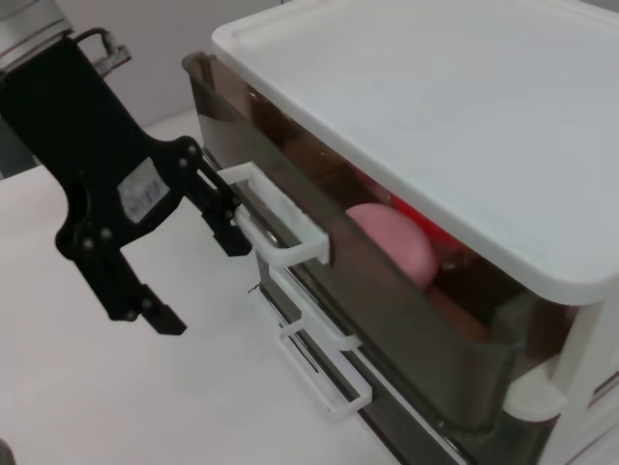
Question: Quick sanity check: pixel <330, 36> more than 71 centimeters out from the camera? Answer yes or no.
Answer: No.

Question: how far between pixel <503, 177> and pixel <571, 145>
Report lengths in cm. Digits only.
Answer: 4.6

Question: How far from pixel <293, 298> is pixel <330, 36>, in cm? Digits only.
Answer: 20.1

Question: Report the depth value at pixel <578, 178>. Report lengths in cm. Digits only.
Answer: 30.0

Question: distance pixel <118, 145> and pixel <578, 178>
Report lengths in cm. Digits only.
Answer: 23.8

